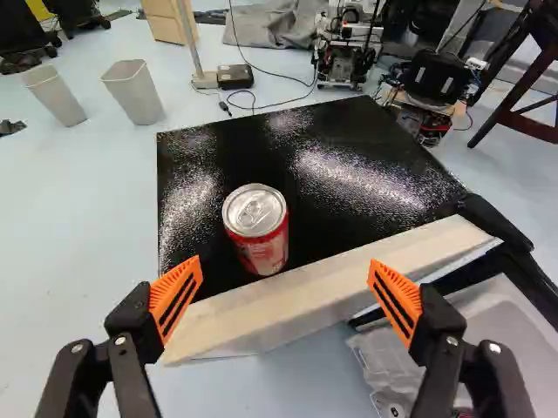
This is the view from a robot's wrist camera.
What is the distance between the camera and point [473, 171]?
5.0 feet

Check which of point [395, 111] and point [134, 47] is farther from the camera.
point [134, 47]

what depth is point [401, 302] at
0.4 feet

